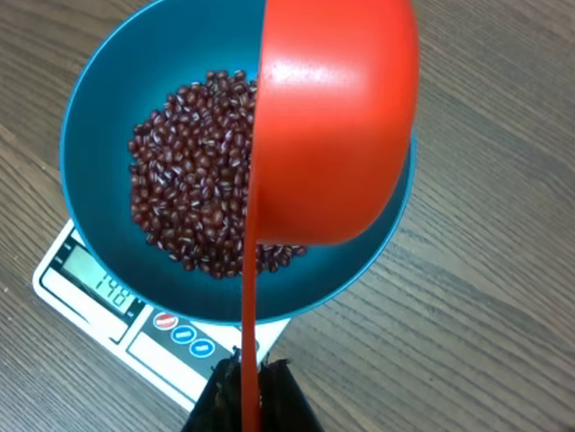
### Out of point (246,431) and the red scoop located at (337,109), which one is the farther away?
The red scoop located at (337,109)

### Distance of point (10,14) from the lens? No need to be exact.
32 cm

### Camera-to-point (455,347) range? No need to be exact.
30 cm

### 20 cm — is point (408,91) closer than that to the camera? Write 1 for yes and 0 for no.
1

